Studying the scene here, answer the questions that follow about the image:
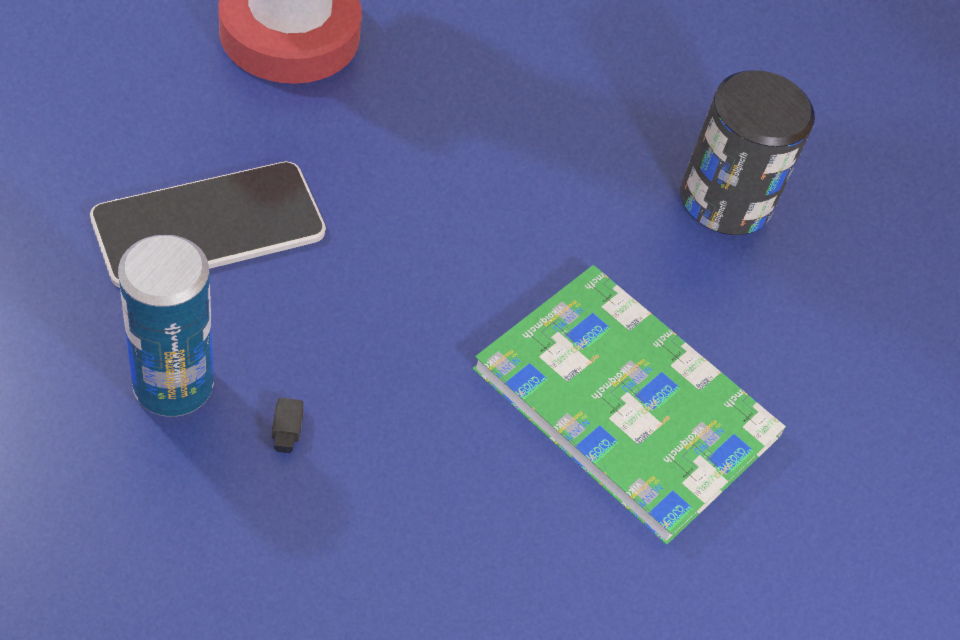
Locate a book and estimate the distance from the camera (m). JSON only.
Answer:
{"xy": [629, 401], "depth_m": 0.984}

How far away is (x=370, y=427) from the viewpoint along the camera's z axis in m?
0.964

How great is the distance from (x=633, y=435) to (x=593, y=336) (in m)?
0.082

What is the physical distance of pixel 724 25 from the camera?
1.238 meters

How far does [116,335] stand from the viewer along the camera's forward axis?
3.213ft

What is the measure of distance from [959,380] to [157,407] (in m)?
0.573

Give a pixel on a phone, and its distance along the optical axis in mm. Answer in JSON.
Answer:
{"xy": [216, 216], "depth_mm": 1038}

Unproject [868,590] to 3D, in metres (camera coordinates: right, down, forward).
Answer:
(0.255, 0.177, 0.942)

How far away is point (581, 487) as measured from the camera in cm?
95.8

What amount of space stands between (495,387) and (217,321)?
0.650 ft

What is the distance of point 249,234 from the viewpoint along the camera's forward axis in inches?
40.67

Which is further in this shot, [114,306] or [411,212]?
[411,212]

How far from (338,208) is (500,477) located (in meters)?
0.249

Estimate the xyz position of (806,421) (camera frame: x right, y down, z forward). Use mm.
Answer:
(230, 72, 1012)

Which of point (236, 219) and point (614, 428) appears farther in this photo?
point (236, 219)

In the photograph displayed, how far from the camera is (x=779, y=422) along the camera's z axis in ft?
3.247

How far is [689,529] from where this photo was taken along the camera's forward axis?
950 mm

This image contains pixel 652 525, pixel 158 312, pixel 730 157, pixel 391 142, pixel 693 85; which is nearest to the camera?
pixel 158 312

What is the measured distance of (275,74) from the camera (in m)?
1.121
